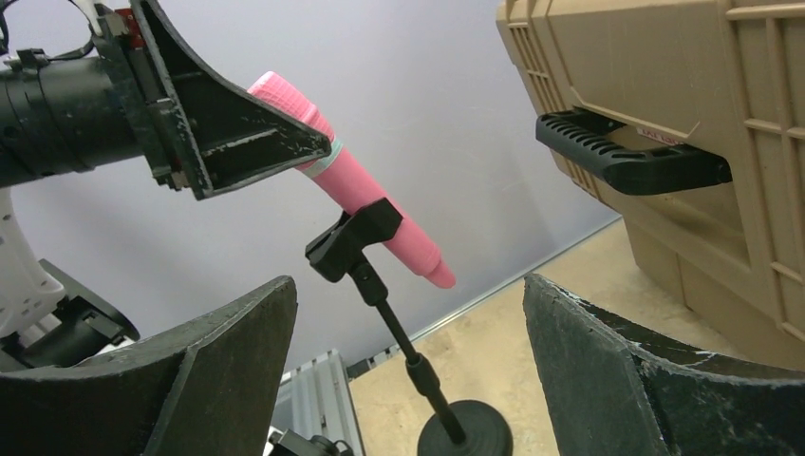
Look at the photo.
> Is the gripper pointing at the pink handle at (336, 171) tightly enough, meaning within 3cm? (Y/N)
N.
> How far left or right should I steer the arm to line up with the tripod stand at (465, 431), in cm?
Right 6.4cm.
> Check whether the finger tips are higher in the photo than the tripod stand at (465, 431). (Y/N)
Y.
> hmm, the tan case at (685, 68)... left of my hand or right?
Right.
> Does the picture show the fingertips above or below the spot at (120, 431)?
Above.
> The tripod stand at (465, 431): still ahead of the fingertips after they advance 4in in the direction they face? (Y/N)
N.
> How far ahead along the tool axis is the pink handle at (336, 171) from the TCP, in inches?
5.8in.
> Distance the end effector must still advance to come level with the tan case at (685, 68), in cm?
10.8cm.
